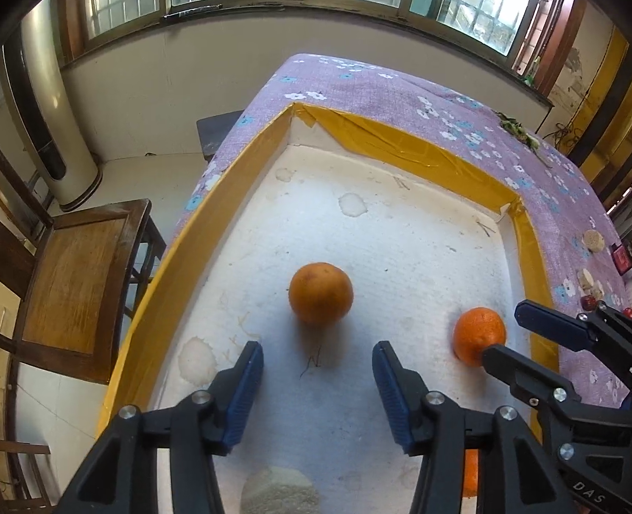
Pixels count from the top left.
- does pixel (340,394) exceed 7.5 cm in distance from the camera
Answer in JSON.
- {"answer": true}
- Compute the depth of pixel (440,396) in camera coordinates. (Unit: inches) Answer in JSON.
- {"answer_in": 2.8}
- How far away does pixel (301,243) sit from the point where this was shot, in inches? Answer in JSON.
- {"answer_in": 6.4}
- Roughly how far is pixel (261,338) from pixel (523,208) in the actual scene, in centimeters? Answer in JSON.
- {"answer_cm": 24.1}
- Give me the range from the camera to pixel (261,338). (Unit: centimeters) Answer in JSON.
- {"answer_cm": 12.7}
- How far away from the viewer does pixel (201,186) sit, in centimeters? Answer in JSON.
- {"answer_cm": 19.1}
